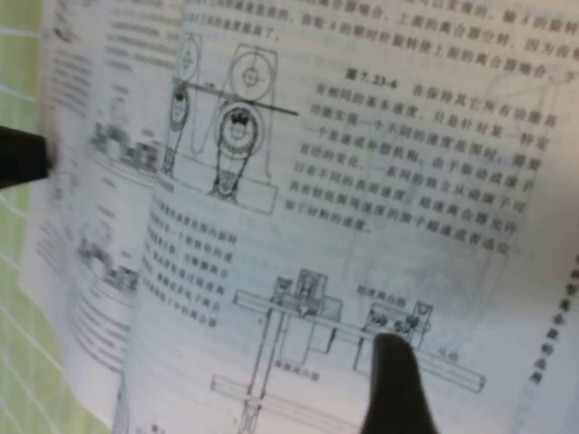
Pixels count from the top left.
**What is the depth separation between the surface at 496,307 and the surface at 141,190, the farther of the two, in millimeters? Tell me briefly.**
About 78 mm further away.

